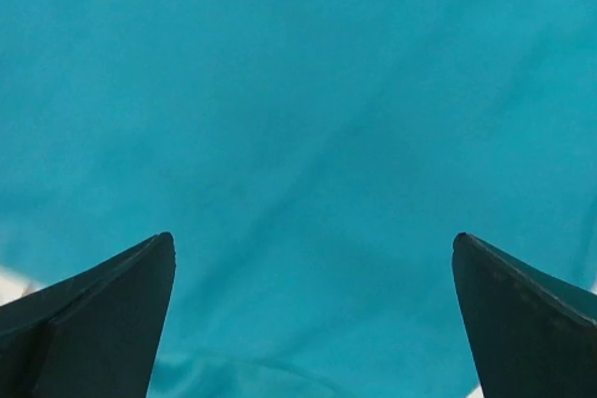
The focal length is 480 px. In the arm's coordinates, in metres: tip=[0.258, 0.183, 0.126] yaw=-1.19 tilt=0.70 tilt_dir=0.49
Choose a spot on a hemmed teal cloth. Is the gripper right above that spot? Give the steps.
Hemmed teal cloth: pixel (316, 81)
Where the gripper would land: (333, 180)
Offset right in the picture ≈ -0.009 m
Offset up in the picture ≈ 0.052 m
Picture right, in the arm's axes = (cos(yaw), sin(yaw)) = (cos(-1.19), sin(-1.19)) = (0.372, -0.928)
Picture up, in the arm's axes = (-sin(yaw), cos(yaw)) = (0.928, 0.372)
Move = offset right * picture right + offset up * picture up = -0.009 * (0.372, -0.928) + 0.052 * (0.928, 0.372) = (0.045, 0.028) m
New position = tip + move = (0.258, 0.183) + (0.045, 0.028) = (0.303, 0.211) m
Length of the move = sqrt(0.045^2 + 0.028^2) = 0.053 m
Lined up (within 0.02 m)? 0.053 >= 0.02, so no
